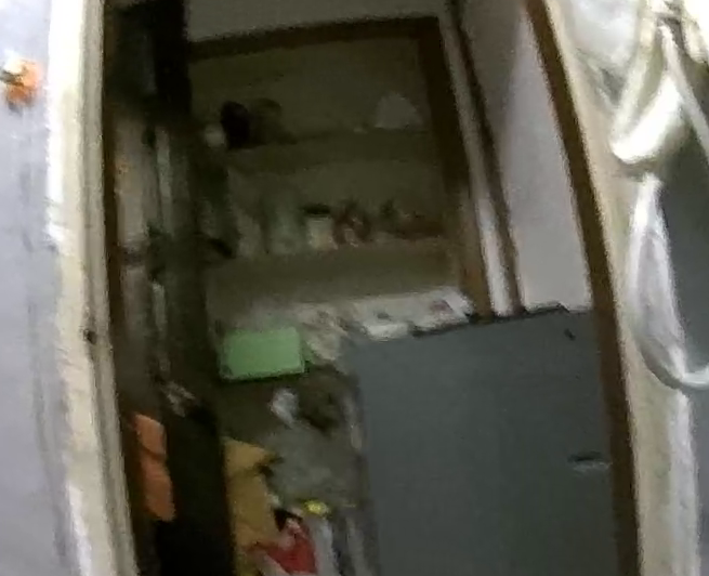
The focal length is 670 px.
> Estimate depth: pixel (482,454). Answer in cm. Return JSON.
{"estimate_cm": 110.5}
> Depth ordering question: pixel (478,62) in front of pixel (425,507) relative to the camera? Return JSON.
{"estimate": false}
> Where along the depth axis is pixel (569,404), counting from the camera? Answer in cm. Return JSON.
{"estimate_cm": 114.6}
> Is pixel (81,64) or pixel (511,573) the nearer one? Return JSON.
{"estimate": "pixel (81,64)"}
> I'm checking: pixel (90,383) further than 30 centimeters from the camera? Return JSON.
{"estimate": true}
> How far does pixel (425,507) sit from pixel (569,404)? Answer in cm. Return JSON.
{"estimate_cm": 32.4}
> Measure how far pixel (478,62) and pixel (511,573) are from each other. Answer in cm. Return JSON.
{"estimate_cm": 150.8}
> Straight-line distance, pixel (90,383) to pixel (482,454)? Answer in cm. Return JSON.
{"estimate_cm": 66.6}
